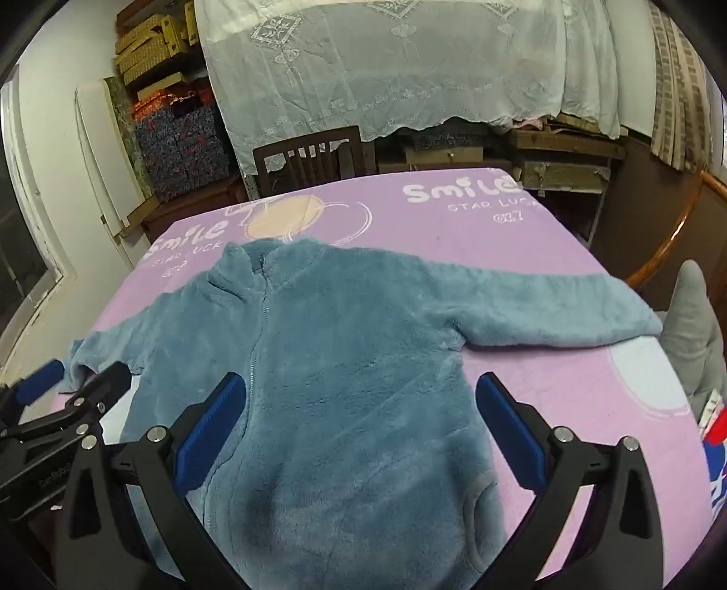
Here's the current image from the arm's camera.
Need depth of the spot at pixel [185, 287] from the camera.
34.4 cm.

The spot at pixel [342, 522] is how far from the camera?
12.7 cm.

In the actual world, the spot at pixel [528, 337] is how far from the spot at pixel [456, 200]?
32.0 cm.

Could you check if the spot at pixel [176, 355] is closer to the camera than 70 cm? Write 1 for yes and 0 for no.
1

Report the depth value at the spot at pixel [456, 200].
45.8 cm.

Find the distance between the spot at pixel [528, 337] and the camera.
21.5 cm.

